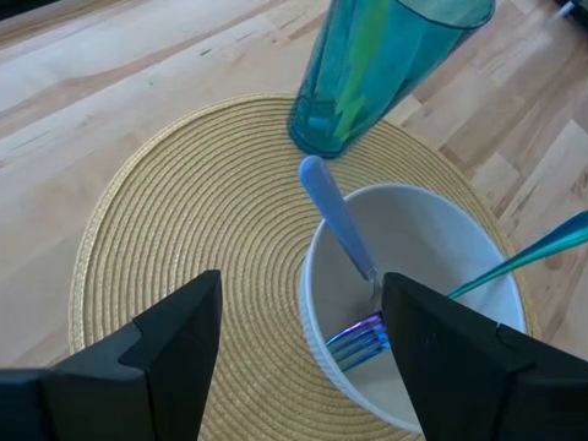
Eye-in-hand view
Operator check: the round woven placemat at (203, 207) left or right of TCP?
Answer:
Relative to my fingers, the round woven placemat at (203, 207) is on my left.
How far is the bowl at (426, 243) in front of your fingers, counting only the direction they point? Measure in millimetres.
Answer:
Moving straight along its axis, the tool tip reaches the level of the bowl at (426, 243) after 205mm.
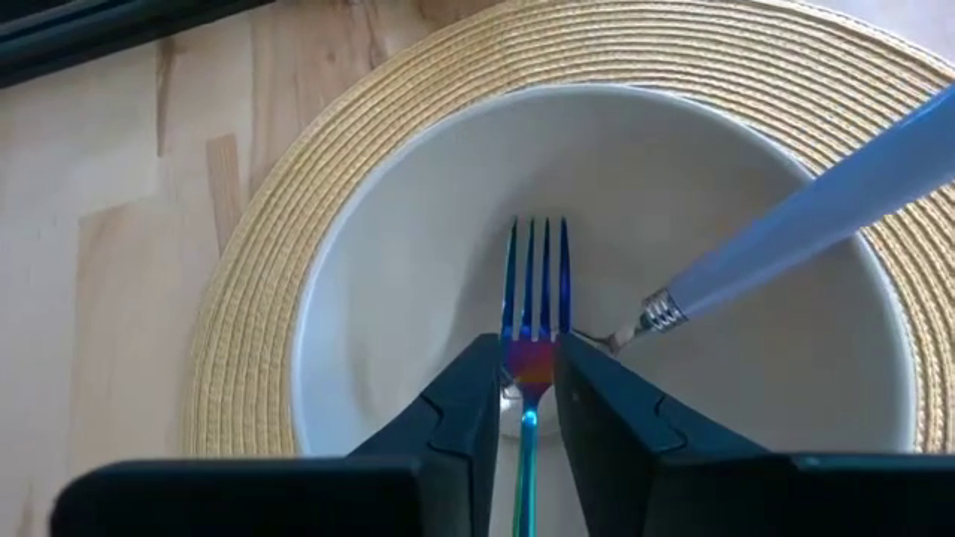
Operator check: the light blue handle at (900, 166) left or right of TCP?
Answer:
Relative to my fingers, the light blue handle at (900, 166) is on my right.
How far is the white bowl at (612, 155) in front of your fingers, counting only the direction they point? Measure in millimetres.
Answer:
Moving straight along its axis, the tool tip reaches the level of the white bowl at (612, 155) after 56mm.
